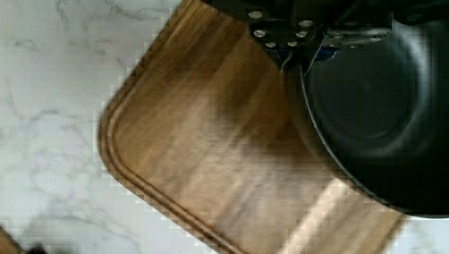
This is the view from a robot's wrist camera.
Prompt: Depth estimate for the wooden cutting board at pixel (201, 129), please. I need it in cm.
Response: 31.8 cm

